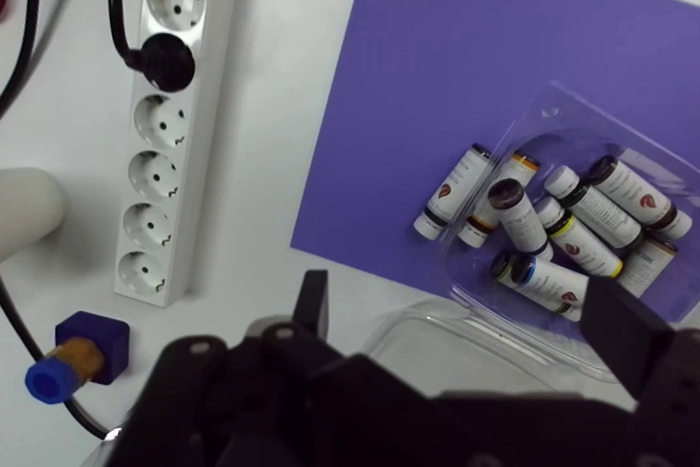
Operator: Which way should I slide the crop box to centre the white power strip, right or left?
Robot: left
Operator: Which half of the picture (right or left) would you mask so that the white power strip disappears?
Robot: left
